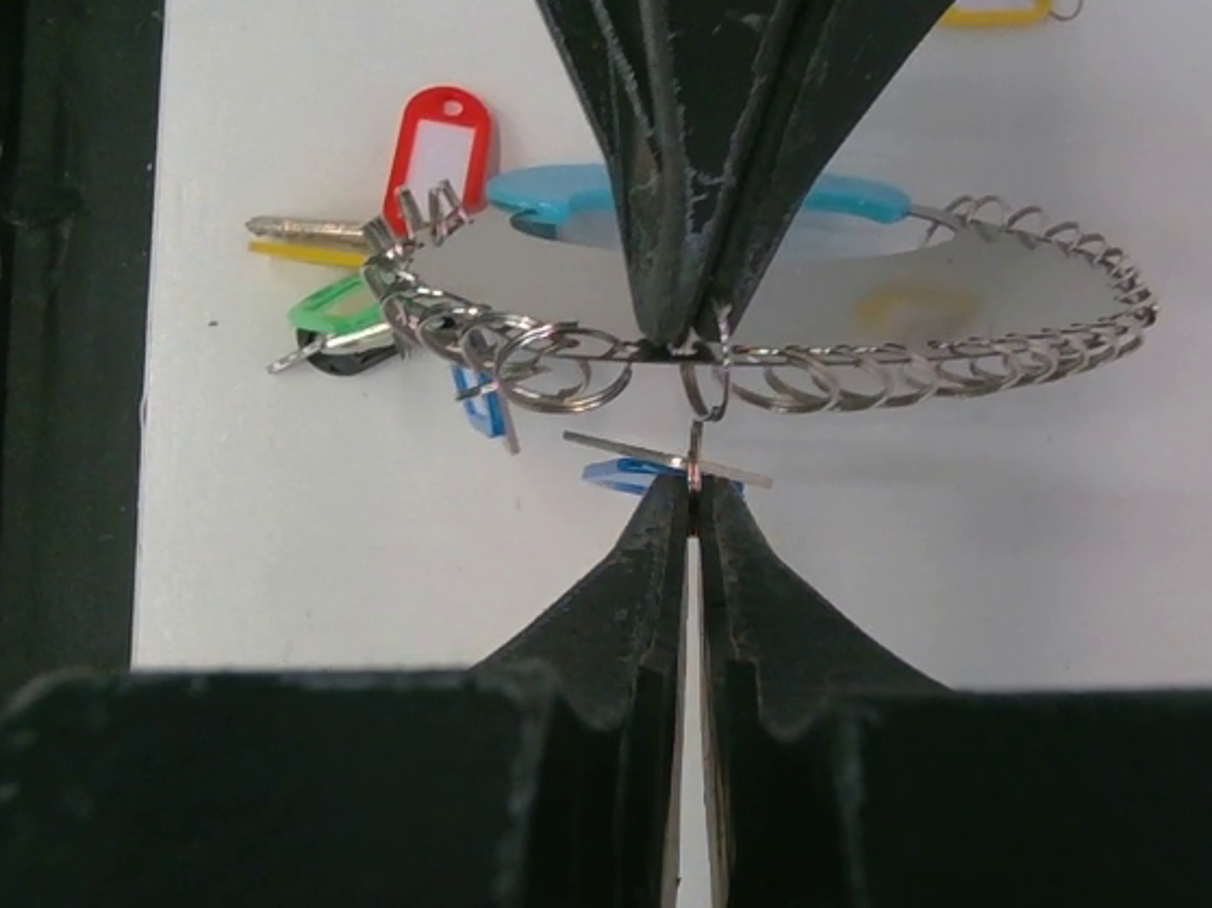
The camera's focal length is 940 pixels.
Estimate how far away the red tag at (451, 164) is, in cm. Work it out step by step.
Physical span ≈ 2.3 cm
Edges: (393, 157), (486, 169)
Apparent span = √((486 - 393)² + (169 - 157)²) = 94 px
Distance from the camera = focal length × physical span / apparent span = 940 × 2.3 / 94 = 23.0 cm
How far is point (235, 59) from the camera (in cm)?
23.0
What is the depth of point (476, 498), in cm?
24.5
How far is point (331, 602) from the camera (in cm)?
23.4
